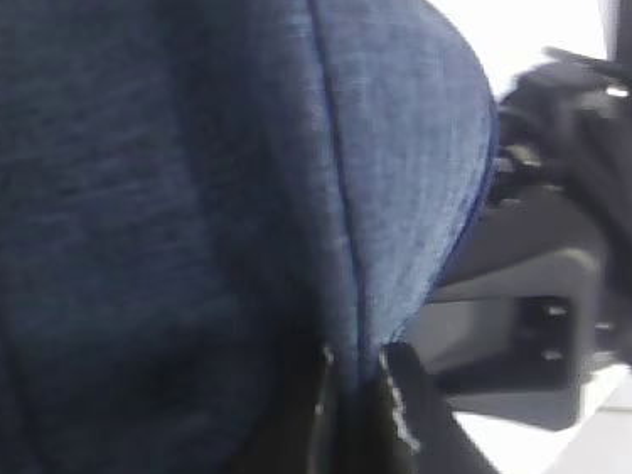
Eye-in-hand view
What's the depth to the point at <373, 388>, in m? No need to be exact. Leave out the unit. 0.10
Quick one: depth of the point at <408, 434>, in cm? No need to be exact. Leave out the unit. 9
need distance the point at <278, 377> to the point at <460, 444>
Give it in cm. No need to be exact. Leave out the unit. 4
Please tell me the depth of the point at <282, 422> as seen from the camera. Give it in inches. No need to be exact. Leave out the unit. 4
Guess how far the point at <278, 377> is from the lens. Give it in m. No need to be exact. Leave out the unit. 0.12
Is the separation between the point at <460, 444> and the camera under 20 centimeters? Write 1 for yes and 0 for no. 1
